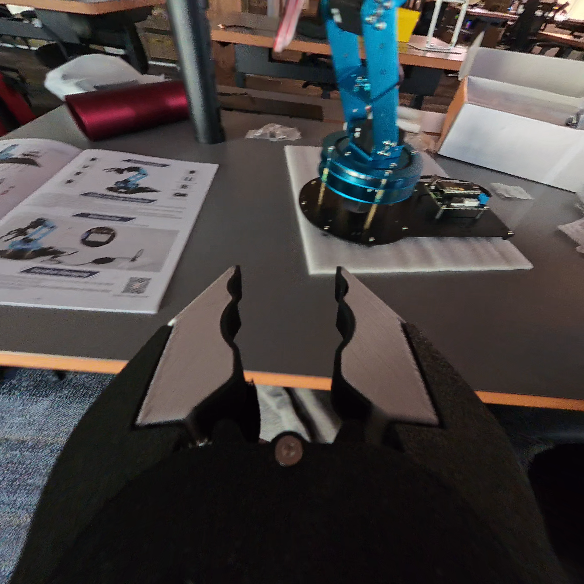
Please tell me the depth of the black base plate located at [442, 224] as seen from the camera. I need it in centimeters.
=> 32.7 centimeters.
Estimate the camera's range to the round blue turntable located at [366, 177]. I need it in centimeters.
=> 24.9 centimeters.
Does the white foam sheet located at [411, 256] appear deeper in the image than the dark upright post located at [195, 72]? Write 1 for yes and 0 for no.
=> 0
